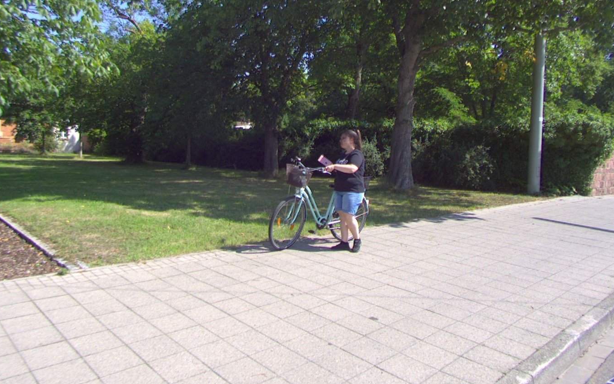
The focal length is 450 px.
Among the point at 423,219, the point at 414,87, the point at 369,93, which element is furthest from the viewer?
the point at 369,93

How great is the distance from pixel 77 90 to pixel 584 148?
2303cm

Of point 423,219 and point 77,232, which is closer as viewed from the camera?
point 77,232

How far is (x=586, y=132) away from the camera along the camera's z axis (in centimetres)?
1389

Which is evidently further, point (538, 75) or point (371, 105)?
point (371, 105)

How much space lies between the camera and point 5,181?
12108 millimetres

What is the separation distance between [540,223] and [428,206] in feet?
7.33

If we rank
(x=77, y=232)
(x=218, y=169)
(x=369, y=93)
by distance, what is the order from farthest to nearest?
1. (x=369, y=93)
2. (x=218, y=169)
3. (x=77, y=232)

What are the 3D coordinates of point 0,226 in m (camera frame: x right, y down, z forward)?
(-4.38, 0.49, 6.08)

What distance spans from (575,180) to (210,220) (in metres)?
12.7

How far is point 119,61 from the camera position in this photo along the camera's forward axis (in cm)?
1380

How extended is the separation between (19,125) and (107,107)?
1765 cm

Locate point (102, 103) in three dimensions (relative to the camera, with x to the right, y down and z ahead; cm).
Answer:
(-999, -412, 2088)

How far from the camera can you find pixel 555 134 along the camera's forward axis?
14.5 m

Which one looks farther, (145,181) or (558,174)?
(558,174)

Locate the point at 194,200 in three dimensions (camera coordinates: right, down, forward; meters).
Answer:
(-2.49, 0.18, 9.77)

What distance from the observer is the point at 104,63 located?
21.3 meters

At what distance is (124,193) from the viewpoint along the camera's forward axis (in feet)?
34.2

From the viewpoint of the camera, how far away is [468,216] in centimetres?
944

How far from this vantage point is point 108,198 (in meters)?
9.28

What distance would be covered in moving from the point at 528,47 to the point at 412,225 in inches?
375

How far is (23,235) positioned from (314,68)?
18.6 meters

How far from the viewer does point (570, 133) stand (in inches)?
572
